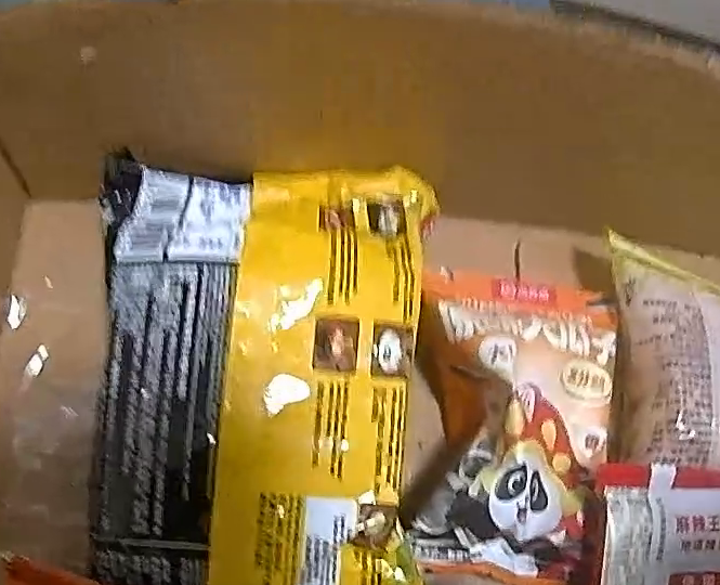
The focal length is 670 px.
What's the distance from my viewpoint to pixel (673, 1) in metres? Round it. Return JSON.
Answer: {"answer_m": 1.66}
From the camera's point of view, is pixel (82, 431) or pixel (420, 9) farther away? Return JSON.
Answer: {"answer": "pixel (82, 431)"}
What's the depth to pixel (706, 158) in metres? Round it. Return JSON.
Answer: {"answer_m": 0.22}
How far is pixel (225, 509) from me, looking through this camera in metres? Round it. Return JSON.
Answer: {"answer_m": 0.18}
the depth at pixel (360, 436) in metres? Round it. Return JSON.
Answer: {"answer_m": 0.19}
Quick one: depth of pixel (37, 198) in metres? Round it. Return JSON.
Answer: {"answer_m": 0.25}
